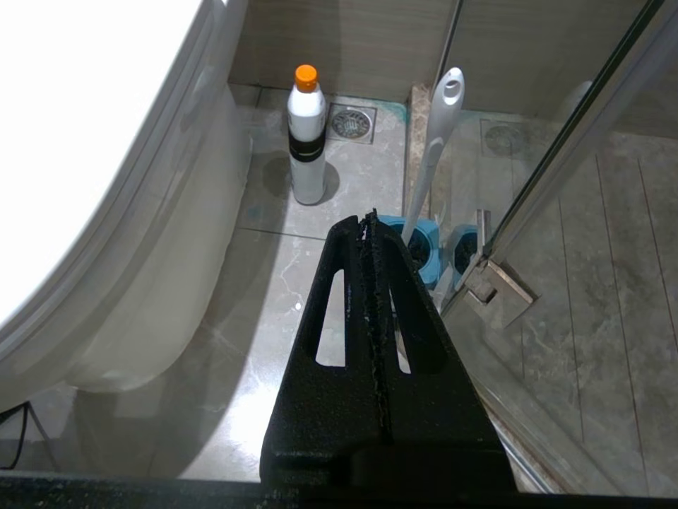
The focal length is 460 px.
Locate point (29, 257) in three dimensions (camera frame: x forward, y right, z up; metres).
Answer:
(0.296, -0.210, -0.002)

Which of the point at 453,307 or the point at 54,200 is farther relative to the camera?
the point at 453,307

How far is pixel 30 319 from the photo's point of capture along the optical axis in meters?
0.295

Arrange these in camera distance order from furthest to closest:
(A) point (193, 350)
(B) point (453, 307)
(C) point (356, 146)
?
(C) point (356, 146), (A) point (193, 350), (B) point (453, 307)

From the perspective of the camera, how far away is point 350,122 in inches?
36.11

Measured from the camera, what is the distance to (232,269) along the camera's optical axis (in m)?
0.755

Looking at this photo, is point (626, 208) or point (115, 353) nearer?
point (626, 208)

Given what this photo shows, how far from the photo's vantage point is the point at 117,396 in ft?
2.195

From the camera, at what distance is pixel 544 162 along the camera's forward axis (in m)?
0.328

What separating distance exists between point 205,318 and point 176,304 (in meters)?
0.063

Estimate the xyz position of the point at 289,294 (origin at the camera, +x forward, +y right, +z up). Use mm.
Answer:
(747, -84, -64)

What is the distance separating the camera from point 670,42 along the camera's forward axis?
233 millimetres

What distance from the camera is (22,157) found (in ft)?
1.087

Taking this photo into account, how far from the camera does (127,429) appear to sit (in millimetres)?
652

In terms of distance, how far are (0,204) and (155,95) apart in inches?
5.51

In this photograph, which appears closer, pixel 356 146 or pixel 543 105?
pixel 543 105

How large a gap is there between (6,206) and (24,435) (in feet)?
1.656

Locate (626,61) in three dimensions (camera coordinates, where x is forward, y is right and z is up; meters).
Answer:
(0.251, 0.153, 0.103)

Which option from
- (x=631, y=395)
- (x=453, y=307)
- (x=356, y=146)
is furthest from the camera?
(x=356, y=146)

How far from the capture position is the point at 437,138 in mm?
427

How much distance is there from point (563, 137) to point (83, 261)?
1.114ft

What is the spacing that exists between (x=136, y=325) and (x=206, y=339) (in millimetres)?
138

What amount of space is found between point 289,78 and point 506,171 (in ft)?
2.074
